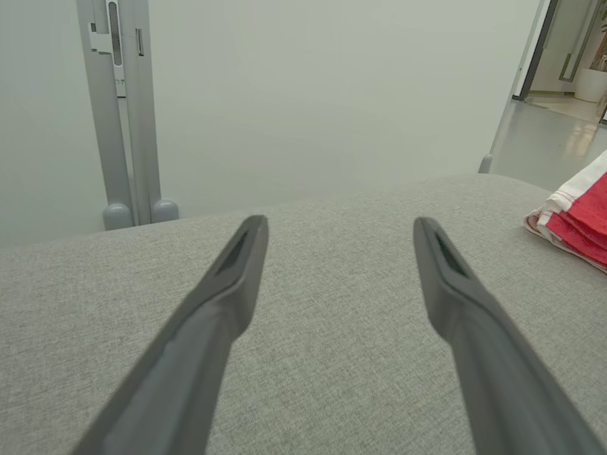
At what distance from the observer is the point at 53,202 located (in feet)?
1.832

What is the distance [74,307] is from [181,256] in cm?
7.7

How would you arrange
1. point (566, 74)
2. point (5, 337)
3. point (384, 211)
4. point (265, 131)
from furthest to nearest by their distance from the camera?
1. point (566, 74)
2. point (265, 131)
3. point (384, 211)
4. point (5, 337)

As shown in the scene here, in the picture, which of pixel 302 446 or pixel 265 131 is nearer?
pixel 302 446

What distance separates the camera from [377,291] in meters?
0.259

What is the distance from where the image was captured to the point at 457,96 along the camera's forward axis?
87.2 centimetres

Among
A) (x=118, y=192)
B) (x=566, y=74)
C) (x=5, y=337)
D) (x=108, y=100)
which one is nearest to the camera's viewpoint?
(x=5, y=337)

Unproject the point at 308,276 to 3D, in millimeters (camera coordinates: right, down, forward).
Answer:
(4, 35, 267)

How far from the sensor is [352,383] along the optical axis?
0.192 meters

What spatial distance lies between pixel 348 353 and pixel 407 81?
713 millimetres

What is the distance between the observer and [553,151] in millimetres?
2422

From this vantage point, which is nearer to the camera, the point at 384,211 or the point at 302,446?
the point at 302,446

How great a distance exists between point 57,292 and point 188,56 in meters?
0.426

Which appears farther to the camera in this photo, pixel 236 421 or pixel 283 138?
pixel 283 138

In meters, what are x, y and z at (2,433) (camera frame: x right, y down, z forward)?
(-0.126, 0.086, 0.157)

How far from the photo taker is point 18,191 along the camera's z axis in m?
0.528

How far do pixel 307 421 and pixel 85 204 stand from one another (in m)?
0.548

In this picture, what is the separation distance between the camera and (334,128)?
73.3cm

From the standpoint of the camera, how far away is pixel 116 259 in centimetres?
27.5

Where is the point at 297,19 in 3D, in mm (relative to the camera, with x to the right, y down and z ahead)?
(-9, -349, 590)

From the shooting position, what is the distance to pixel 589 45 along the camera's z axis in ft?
11.786

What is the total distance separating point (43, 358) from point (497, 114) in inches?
43.85

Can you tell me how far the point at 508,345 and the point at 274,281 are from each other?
0.205 metres
